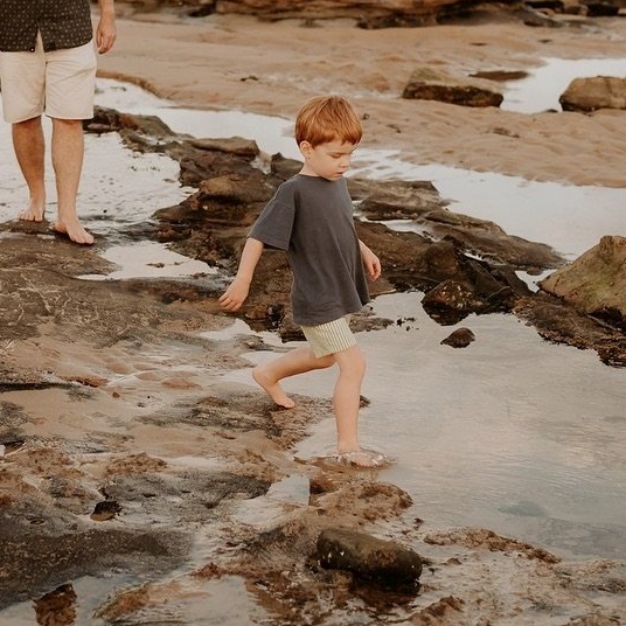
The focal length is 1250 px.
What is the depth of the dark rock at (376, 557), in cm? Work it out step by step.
Edge pixels: (315, 541), (421, 573)
Actual size ≈ 30.5 cm
Size in pixels = √((421 − 315)² + (573 − 541)²) = 111 px
Distance = focal length × actual size ÷ size in pixels = 1250 × 30.5 ÷ 111 = 343.5 cm
